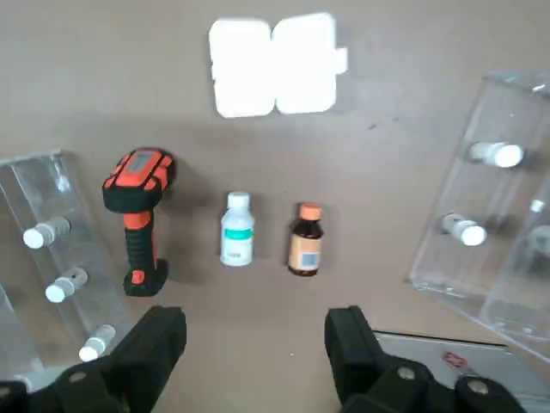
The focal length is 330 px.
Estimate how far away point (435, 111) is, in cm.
44.0
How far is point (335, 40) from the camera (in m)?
0.417
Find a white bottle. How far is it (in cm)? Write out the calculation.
Pixel: (237, 221)
Edge pixels: (237, 192), (237, 266)
Size in pixels = 266 - 192 = 74 px
Real size ≈ 10.2 cm
Depth = focal length × real size / size in pixels = 330 × 10.2 / 74 = 45.5 cm
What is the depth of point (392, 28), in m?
0.413
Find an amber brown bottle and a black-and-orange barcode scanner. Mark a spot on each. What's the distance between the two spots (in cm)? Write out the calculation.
Amber brown bottle: pixel (304, 257), depth ≈ 45.9 cm
Black-and-orange barcode scanner: pixel (134, 188), depth ≈ 37.7 cm
Offset across the image ≈ 21.9 cm
Depth offset = 45.9 - 37.7 = 8.2 cm
Total distance = √(offset across the image² + depth offset²) = √(21.9² + 8.2²) = 23.4 cm
